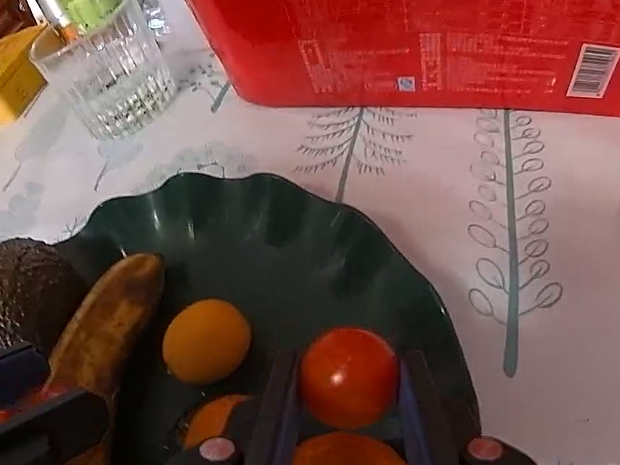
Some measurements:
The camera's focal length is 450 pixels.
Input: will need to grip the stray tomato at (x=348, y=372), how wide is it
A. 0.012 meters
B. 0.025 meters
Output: B.
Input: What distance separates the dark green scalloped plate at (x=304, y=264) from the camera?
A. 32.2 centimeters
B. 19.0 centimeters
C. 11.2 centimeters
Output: B.
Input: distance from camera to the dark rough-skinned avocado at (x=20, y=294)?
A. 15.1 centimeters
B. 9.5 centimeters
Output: A.
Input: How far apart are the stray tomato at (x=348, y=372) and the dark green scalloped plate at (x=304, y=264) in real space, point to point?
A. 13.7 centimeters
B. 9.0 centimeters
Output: B.
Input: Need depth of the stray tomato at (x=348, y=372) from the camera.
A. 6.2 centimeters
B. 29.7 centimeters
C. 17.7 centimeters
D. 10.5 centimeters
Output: D.
